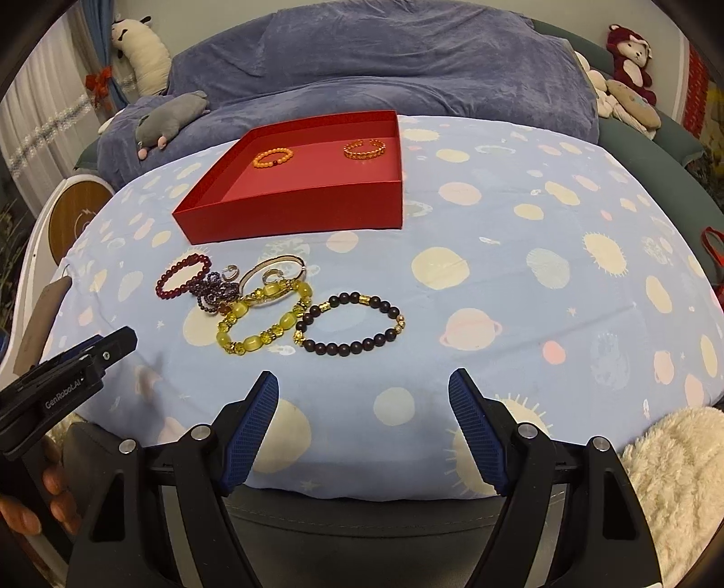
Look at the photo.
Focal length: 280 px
What distance separates the red box near <290, 213> from point <124, 250> (centimeters)? Leave out the unit.
30.2
What distance separates point <535, 154> from point <386, 238> (centimeters)? Leave out the unit.
32.8
What distance separates point <460, 449> from point <407, 509> (centimeters)? Leave out the unit.
4.6
What distance separates point <413, 282> from point <424, 420> (centimeters)? Leave out the unit.
10.5
camera to the red box near <290, 213> distance pls
I need it in centimeters. Leave out the unit.
24.0
Range to point <424, 420> (centimeters)? Leave out the unit.
15.1
From where the camera sits, does point <535, 154> lie nearer than point <386, 238>? (yes/no)
No
Please tell me the depth of point <413, 282> as seen from the camera. I need it in centimeters. Leave out the unit.
21.3
